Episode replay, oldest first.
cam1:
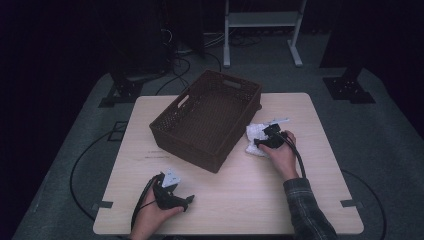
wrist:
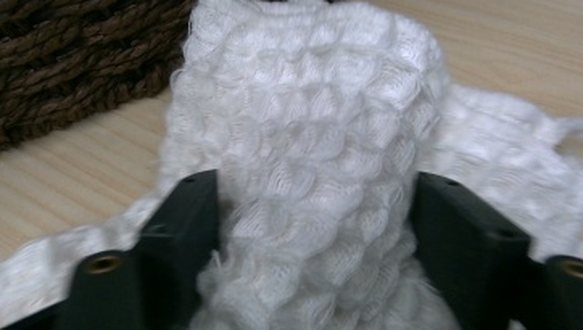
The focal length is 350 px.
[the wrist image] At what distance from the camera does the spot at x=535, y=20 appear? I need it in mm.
156
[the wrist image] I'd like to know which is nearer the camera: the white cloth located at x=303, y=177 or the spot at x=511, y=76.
white cloth located at x=303, y=177
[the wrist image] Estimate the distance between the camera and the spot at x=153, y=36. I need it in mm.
113
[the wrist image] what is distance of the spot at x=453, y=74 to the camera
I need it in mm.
140
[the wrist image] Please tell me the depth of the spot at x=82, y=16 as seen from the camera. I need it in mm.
101
